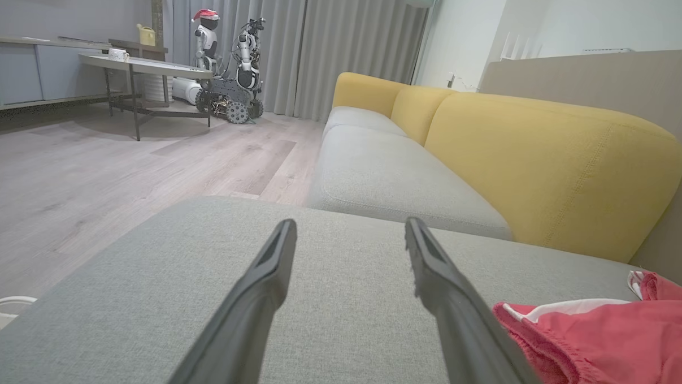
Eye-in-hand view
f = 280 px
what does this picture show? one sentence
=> A gripper's two fingers over a grey-green seat cushion in a living room, with a yellow-backed sofa, some red fabric at the right, and a table and robots by grey curtains in the background.
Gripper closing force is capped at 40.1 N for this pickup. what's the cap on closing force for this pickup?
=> 40.1 N
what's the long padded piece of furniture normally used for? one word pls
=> Sitting
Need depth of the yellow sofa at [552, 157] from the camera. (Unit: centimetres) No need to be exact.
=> 70 cm
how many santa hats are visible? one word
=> One
